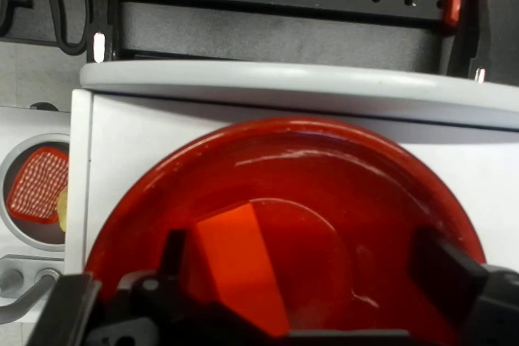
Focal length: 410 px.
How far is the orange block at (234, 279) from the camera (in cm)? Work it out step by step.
Real size ≈ 2.8 cm
Endpoints: (212, 286), (272, 267)
Apparent size = √((272 - 212)² + (286 - 267)²) = 63 px
Depth = focal length · real size / apparent size = 410 · 2.8 / 63 = 18.2 cm
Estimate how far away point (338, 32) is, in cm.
32.2
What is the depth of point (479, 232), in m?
0.212
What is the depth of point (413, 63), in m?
0.330
